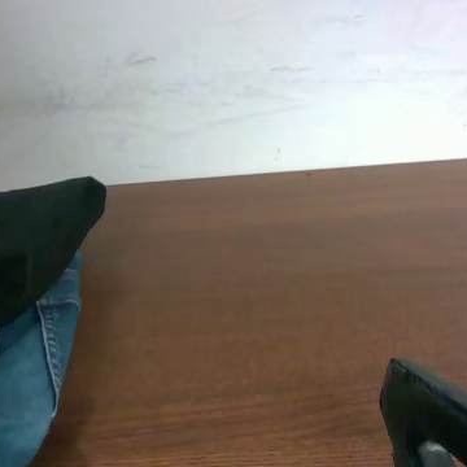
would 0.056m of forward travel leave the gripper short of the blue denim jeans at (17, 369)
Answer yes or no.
yes
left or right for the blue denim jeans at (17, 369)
Should be left.
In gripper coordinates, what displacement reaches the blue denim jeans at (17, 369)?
Go 0.109m left, 0.131m down and 0.140m forward.
